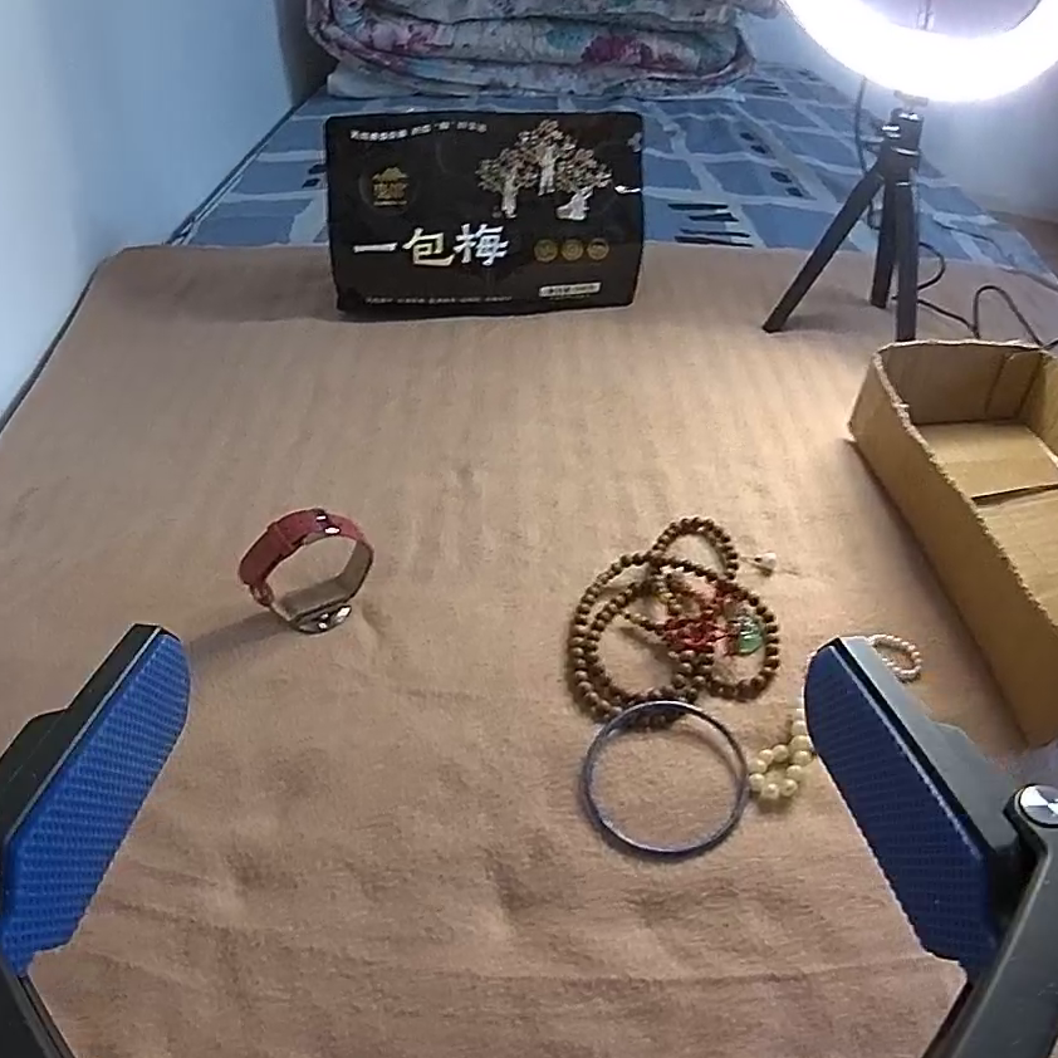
A ruler laid along the black snack bag would read about 23.4 cm.
Comparing how far the tripod at (886, 175) and the tan blanket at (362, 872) are from the camera, the nearer is the tan blanket.
The distance between the camera and the black snack bag comes out to 55.3 cm.
The red woven-strap watch has a depth from the camera of 36.7 cm.
